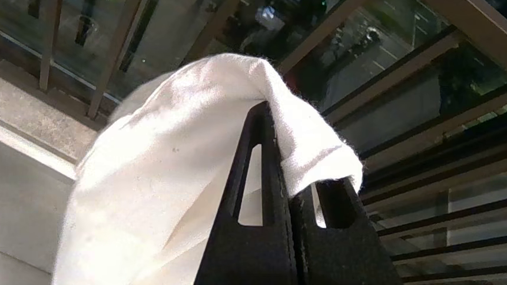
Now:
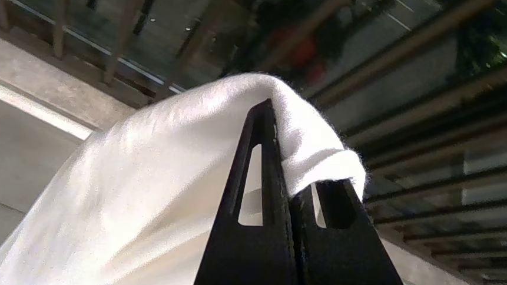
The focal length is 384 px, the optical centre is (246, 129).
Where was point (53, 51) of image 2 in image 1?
[38, 84]
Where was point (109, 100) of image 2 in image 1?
[92, 135]
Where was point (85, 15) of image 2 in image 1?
[73, 50]
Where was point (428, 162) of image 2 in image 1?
[411, 201]
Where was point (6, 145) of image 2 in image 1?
out of view
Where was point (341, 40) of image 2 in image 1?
[323, 79]
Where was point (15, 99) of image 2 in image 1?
out of view
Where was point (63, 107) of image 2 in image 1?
[45, 140]
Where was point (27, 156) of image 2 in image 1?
[5, 190]
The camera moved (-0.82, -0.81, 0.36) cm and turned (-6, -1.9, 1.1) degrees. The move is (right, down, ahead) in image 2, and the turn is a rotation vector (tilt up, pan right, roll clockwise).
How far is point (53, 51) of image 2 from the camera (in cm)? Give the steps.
Same point in image 1: (38, 84)
Lens distortion: small
With the camera's turn undone = (38, 84) rotated by (6, 1.9, -1.1) degrees = (50, 48)
Disparity in x = 50 - 53 = -3 px, too small to triangulate
Estimated depth: about 96.2 cm
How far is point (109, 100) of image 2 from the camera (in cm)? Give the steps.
Same point in image 1: (92, 135)
Lens distortion: small
With the camera's turn undone = (92, 135) rotated by (6, 1.9, -1.1) degrees = (106, 98)
Disparity in x = 106 - 109 = -3 px, too small to triangulate
Estimated depth: about 102.2 cm
